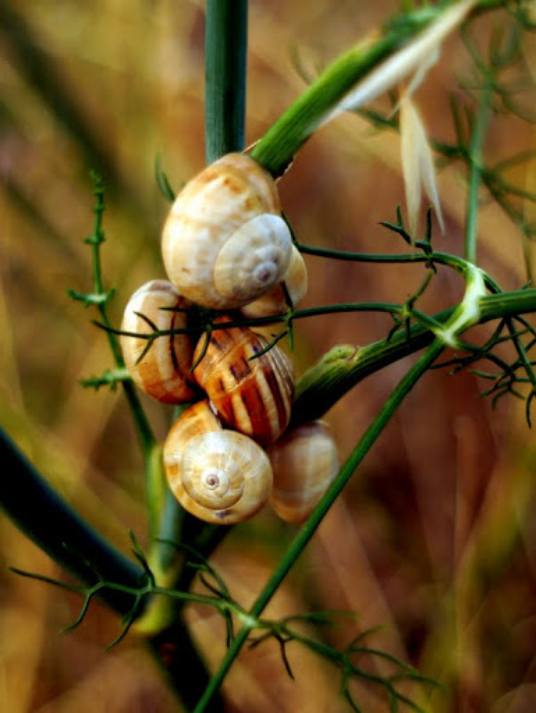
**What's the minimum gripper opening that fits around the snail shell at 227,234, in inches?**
0.6

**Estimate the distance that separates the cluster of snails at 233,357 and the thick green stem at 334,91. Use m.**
0.034

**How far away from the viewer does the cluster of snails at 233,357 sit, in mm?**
131

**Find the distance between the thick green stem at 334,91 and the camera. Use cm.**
11.0

